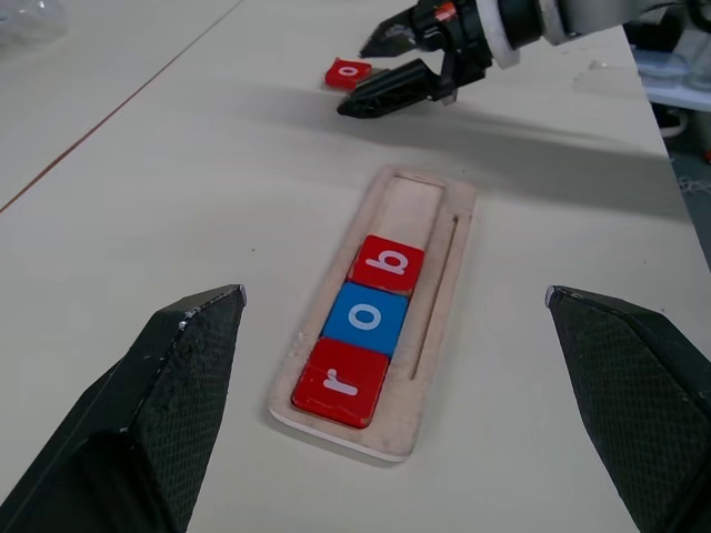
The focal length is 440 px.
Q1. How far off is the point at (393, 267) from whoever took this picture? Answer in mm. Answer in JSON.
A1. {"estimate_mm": 206}

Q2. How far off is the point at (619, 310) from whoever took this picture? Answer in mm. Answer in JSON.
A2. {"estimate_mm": 78}

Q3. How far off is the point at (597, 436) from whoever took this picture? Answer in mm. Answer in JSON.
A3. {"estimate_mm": 83}

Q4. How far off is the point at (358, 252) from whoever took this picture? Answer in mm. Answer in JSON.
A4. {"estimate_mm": 218}

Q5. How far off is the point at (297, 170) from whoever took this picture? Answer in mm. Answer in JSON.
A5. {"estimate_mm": 259}

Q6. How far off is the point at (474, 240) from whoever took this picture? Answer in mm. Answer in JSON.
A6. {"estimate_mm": 233}

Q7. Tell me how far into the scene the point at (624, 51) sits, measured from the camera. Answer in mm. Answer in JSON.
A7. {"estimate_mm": 402}

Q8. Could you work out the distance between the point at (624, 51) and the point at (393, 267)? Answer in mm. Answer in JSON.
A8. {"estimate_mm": 364}

